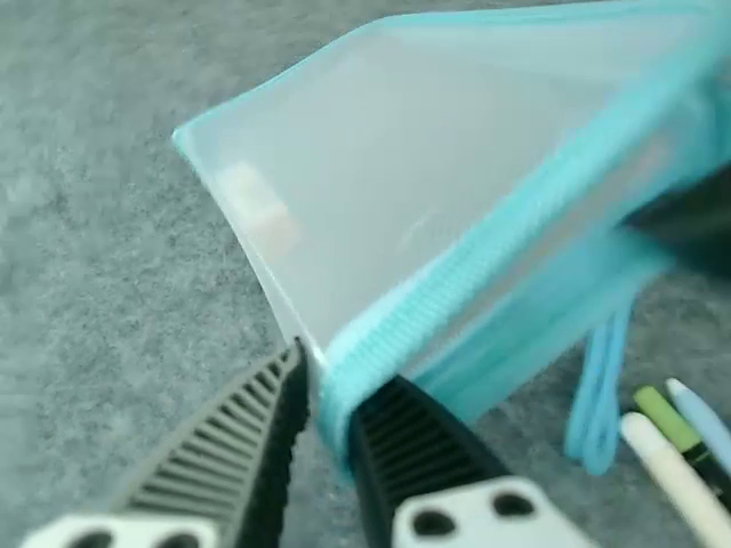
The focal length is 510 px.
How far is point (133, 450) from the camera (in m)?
0.19
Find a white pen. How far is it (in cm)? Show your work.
Position in the image: (704, 514)
Opposite edges: (664, 490), (691, 469)
Span in pixels = √((691 − 664)² + (490 − 469)²) = 34 px
Actual span ≈ 1.2 cm
Depth = focal length × actual span / span in pixels = 510 × 1.2 / 34 = 18.0 cm
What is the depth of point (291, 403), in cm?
10.8
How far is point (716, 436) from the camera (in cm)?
18.7
